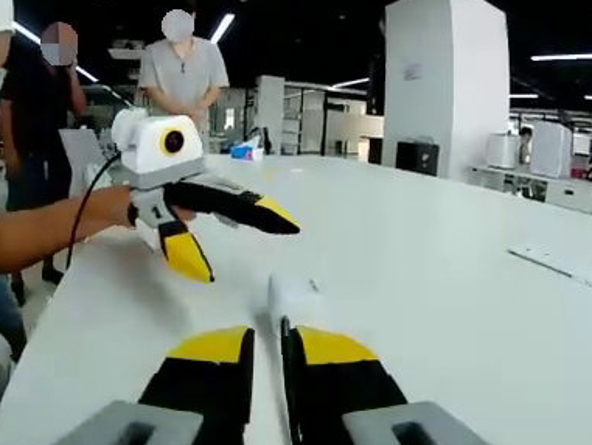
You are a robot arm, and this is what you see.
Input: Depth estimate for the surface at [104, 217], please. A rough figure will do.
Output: about 354 millimeters
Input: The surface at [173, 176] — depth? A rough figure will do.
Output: about 303 millimeters
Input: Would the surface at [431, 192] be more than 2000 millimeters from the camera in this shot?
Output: no
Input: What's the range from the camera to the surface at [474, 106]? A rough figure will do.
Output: about 2684 millimeters
